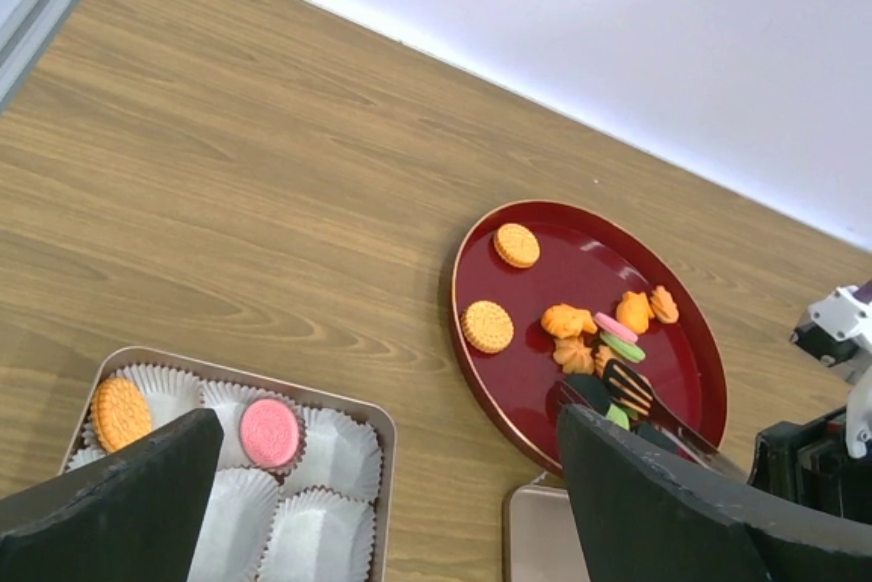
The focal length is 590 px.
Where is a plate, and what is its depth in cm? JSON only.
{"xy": [591, 260], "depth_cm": 61.2}
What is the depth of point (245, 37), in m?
0.577
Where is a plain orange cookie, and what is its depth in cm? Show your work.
Pixel: (514, 242)
Edge pixels: (500, 228), (534, 262)
Size in pixels = √((534 − 500)² + (262 − 228)²) = 48 px
Real size ≈ 4.6 cm
Distance = focal length × real size / size in pixels = 590 × 4.6 / 48 = 56.5 cm
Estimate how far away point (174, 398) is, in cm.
37.6
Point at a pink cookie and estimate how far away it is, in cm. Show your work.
Pixel: (269, 424)
Edge pixels: (270, 399), (270, 467)
Size in pixels = 467 − 399 = 68 px
Real size ≈ 4.3 cm
Distance = focal length × real size / size in pixels = 590 × 4.3 / 68 = 37.3 cm
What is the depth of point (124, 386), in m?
0.355
